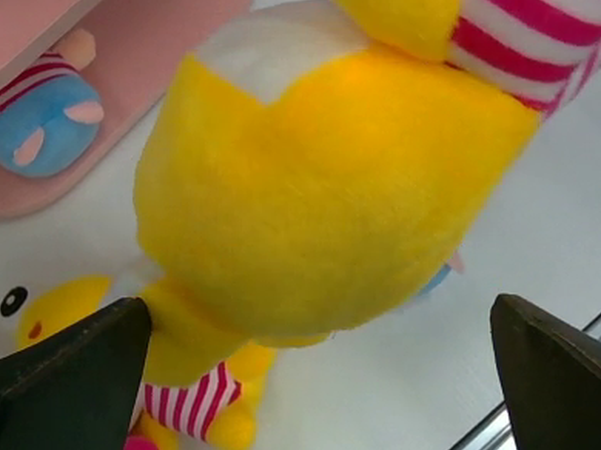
**Question:** How much extra distance from the camera does the blue-bottomed toy near (36, 127) have compared with the spot at pixel (225, 79)? Answer in cm. Number only.
**Answer:** 30.2

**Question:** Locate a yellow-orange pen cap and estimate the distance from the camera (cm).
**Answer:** not in frame

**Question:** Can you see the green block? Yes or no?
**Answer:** no

